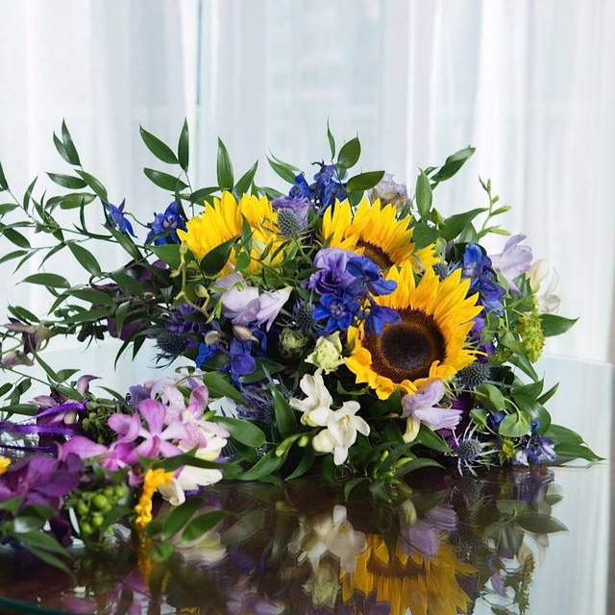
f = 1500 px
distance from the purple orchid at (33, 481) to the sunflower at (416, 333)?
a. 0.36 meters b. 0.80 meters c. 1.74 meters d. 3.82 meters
a. 0.36 meters
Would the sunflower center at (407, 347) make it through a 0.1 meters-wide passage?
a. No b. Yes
b. Yes
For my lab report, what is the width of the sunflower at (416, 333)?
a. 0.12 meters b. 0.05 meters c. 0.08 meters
a. 0.12 meters
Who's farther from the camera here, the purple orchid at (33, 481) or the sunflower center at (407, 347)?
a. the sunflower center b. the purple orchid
a. the sunflower center
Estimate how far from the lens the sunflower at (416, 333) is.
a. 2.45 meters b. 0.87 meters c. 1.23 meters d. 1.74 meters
c. 1.23 meters
